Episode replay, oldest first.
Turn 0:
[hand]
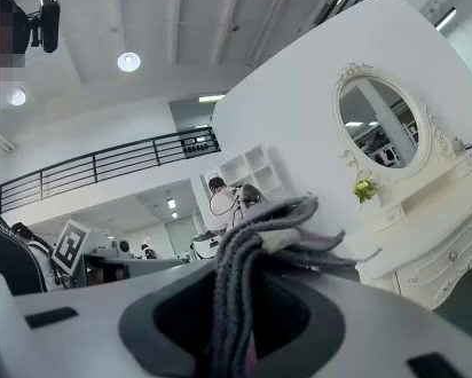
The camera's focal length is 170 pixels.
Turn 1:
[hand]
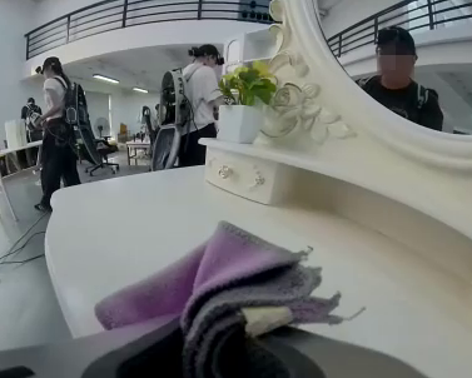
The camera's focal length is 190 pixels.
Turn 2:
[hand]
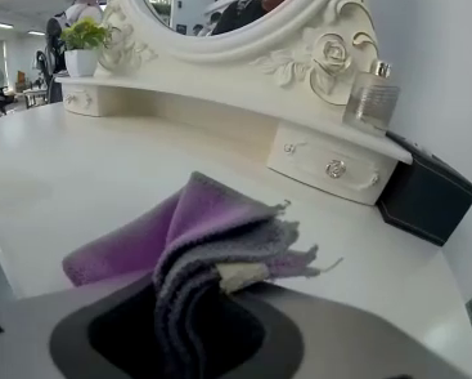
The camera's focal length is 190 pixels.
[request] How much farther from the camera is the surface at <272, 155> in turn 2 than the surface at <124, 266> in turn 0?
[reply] 0.4 ft
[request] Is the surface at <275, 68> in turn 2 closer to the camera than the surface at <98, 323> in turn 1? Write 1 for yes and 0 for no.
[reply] 0
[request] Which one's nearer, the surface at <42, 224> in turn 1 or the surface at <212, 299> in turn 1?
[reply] the surface at <212, 299> in turn 1
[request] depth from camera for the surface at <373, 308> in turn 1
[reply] 0.5 ft
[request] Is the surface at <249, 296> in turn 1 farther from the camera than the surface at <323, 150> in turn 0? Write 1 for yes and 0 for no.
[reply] 0
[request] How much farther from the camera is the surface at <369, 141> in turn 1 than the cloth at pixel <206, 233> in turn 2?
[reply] 0.7 ft
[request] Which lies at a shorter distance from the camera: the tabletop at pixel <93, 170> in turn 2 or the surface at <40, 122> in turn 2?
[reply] the tabletop at pixel <93, 170> in turn 2
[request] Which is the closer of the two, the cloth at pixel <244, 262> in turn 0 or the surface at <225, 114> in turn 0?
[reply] the cloth at pixel <244, 262> in turn 0
